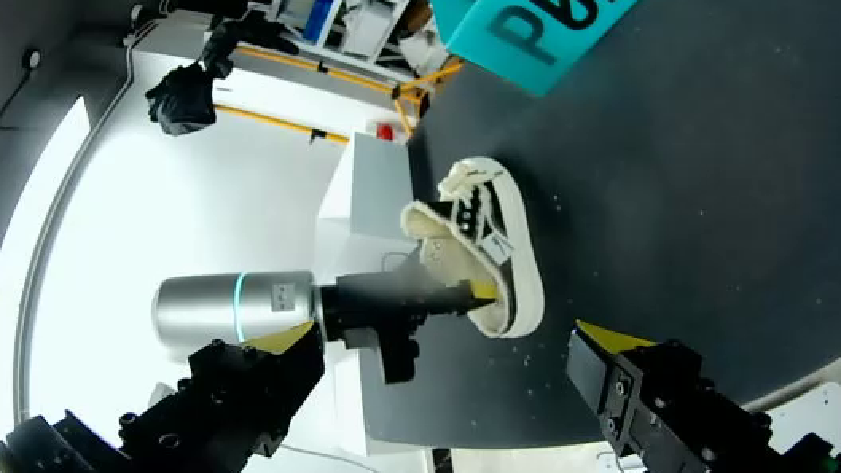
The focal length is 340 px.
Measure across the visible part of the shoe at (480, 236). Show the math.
Actual size ≈ 19.6 cm
Edge pixels: (438, 187), (543, 307)
Apparent size = √((543 − 438)² + (307 − 187)²) = 159 px
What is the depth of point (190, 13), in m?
1.775
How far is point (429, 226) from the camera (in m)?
0.409
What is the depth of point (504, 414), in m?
0.362
